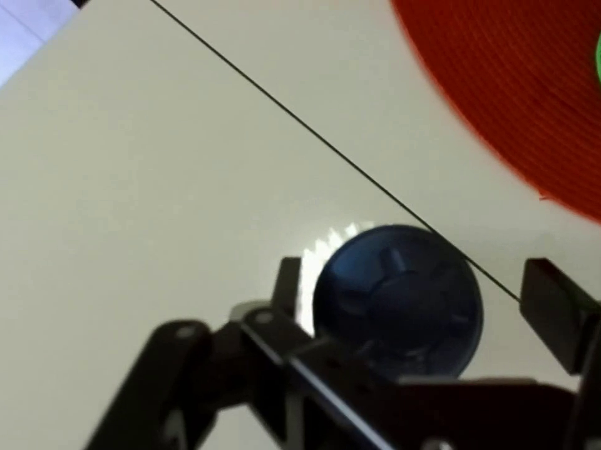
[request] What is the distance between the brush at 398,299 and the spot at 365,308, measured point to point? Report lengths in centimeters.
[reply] 1.1 cm
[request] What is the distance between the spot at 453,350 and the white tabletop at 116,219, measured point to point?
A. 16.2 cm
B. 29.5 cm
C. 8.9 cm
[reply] A
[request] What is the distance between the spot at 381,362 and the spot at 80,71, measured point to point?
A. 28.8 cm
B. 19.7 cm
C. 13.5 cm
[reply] B
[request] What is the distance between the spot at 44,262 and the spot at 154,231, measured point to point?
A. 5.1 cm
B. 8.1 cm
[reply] A
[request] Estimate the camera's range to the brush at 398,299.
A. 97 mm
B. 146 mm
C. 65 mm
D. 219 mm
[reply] B
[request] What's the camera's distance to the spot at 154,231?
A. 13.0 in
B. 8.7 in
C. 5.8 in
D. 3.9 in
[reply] B
